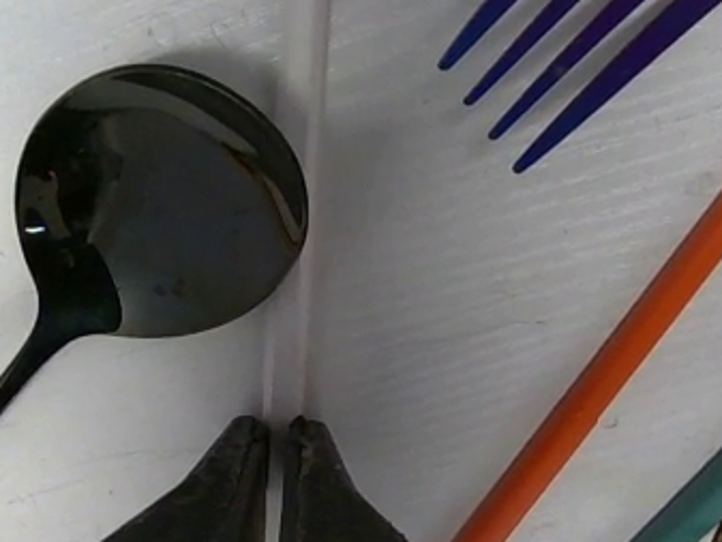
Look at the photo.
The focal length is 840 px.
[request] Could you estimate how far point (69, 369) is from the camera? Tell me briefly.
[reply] 14.1 centimeters from the camera.
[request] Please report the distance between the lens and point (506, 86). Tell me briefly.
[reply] About 12.0 centimeters.
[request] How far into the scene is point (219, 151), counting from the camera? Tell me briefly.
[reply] 10.3 centimeters, roughly.
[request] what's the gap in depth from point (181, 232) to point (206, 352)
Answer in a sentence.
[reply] Depth difference is 2.9 centimeters.
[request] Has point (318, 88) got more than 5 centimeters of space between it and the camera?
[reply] Yes
